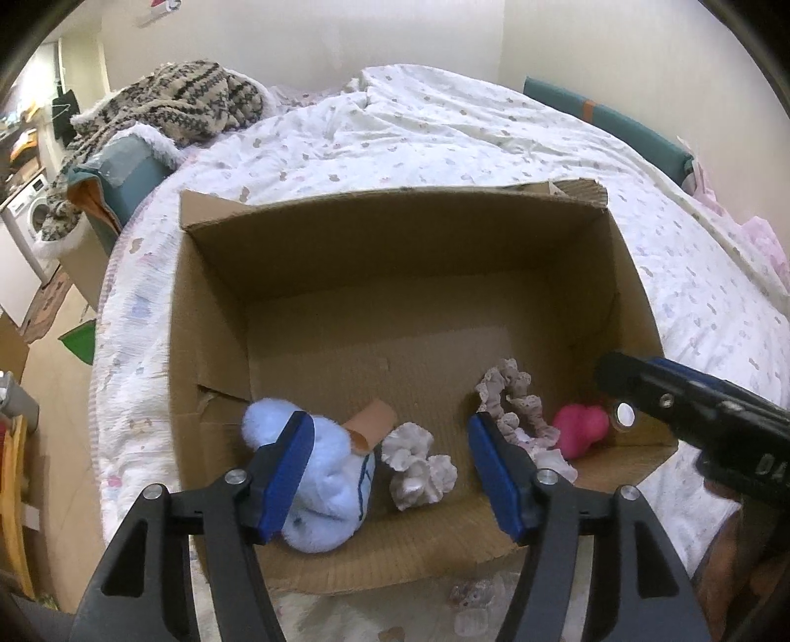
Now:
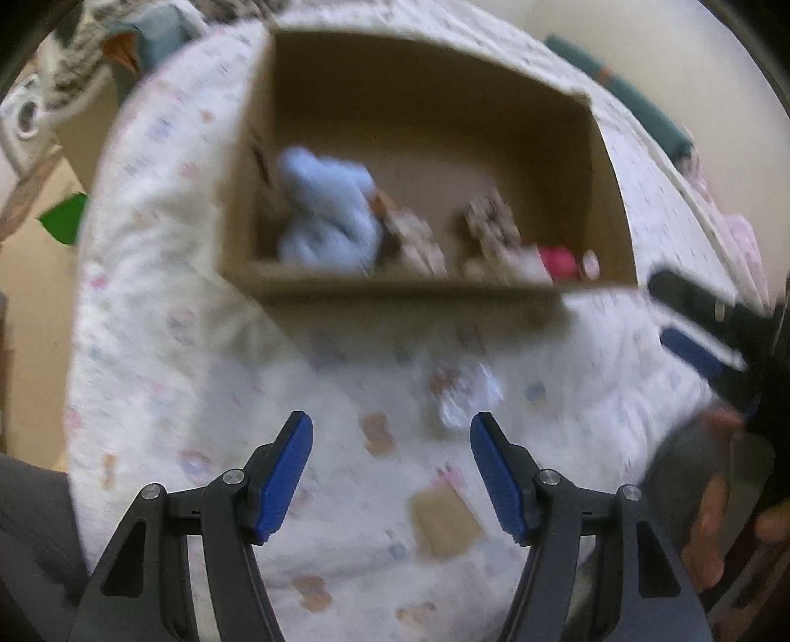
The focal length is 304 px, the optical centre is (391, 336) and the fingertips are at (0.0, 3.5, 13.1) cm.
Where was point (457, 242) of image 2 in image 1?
[470, 436]
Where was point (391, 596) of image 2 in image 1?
out of view
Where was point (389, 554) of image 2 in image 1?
out of view
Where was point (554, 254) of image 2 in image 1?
[582, 416]
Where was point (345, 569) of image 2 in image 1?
out of view
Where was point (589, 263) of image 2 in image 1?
[622, 415]
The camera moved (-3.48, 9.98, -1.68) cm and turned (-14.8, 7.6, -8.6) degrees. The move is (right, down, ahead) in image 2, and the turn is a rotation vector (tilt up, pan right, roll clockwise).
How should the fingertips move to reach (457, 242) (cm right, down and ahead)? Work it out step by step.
Same point in image 1: (470, 436)
Lens distortion: too large to triangulate
Depth by eye ≈ 24.2 cm
Right of the camera ≈ 5.5 cm
Down from the camera ≈ -7.8 cm
From the fingertips = (right, down, depth) - fingertips = (5.5, -7.8, 24.2) - (0.0, 3.5, 13.1) = (5.5, -11.3, 11.1) cm
If I closed now, would that point be between the fingertips? no
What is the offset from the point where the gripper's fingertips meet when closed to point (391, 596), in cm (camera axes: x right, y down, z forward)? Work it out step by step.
Same point in image 1: out of view, so can't triangulate
Depth by eye ≈ 12.8 cm
Right of the camera ≈ 0.0 cm
Down from the camera ≈ 15.1 cm
From the fingertips = (right, down, depth) - fingertips = (0.0, 15.1, 12.8) - (0.0, 3.5, 13.1) = (0.0, 11.6, -0.3) cm
If I closed now, would that point be between the fingertips? no
